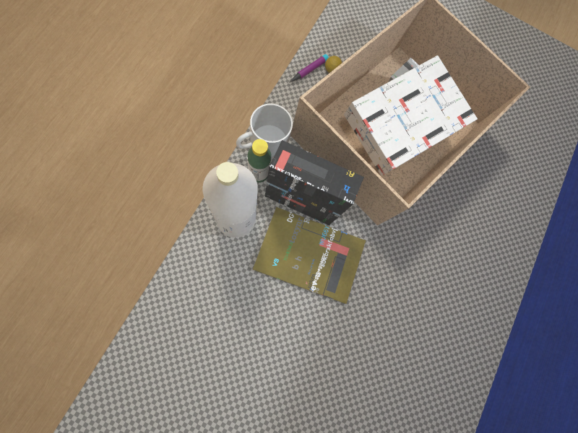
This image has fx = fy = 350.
Q1. Between the bottle near (259,160) and the marker near (310,68), which is nearer the lens?
A1. the bottle

Q2. What is the distance between the camera and the mug near (268,127)?
A2. 84.8 cm

Q3. What's the additional depth of the spot at (58,266) compared with the spot at (522,252)?
A3. 56.9 cm

Q4. If I'm looking through this camera, how far away is the spot at (105,417)?
A4. 68.5 cm

Q5. Give me the depth of the spot at (340,242).
A5. 79.6 cm

Q6. What's the depth to the spot at (399,27)?
A6. 79.7 cm

